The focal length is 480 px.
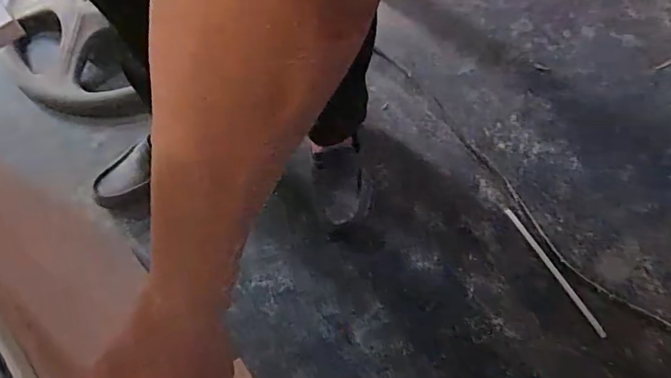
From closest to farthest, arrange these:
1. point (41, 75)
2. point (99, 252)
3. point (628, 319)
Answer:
1. point (628, 319)
2. point (99, 252)
3. point (41, 75)

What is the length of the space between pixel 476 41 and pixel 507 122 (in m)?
0.209

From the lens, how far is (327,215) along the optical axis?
0.832m

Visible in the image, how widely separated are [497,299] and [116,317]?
652 mm

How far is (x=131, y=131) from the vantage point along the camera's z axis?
951 millimetres

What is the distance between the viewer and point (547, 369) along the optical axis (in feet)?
2.406

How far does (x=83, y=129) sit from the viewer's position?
3.061 feet

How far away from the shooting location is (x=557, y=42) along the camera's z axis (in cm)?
100.3

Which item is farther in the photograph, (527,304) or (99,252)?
(99,252)

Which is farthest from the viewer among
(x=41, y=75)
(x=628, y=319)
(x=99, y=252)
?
(x=41, y=75)

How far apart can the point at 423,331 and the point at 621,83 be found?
23.64 inches

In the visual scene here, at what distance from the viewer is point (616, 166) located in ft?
2.758

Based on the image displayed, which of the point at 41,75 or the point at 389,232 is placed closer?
the point at 389,232

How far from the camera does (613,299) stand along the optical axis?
77.0 centimetres

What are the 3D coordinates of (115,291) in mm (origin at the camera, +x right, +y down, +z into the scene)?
(-392, 181, 848)

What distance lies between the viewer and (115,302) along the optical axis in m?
0.840

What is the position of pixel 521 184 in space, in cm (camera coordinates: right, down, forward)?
(33.1, -0.8, 84.7)

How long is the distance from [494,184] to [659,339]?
13.54 inches

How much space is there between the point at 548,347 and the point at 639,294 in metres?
0.178

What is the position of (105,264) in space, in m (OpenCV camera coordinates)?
(-0.414, 0.135, 0.859)

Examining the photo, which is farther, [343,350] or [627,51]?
[627,51]

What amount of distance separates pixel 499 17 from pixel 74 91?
0.876m

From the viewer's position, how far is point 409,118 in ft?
3.131
